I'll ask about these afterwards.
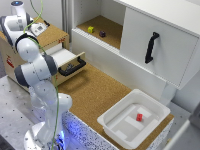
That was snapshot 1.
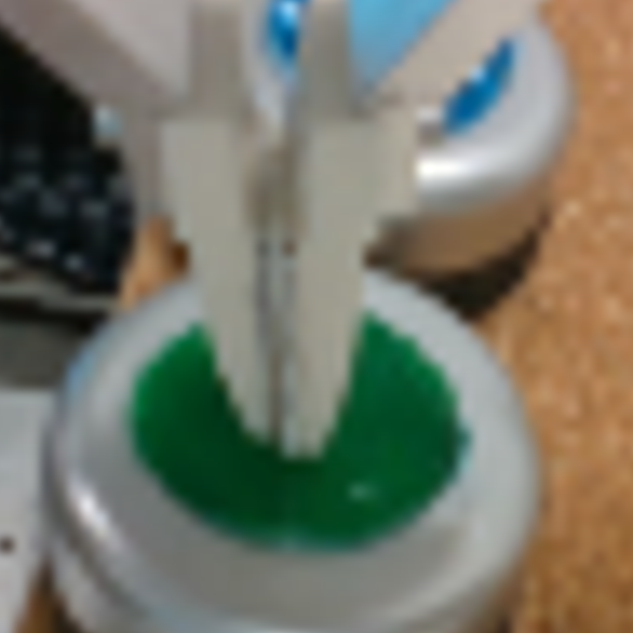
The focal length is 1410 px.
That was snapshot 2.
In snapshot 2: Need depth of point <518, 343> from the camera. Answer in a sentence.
Seen from the camera, point <518, 343> lies at a depth of 25.0 centimetres.
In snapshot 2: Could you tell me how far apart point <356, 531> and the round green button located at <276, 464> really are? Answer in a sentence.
The vector from point <356, 531> to the round green button located at <276, 464> has a length of 1.4 centimetres.
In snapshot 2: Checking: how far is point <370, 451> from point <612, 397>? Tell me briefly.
Going straight from point <370, 451> to point <612, 397> covers 7.5 centimetres.
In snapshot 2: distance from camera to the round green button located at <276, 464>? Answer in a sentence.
The camera is separated from the round green button located at <276, 464> by 18.0 centimetres.
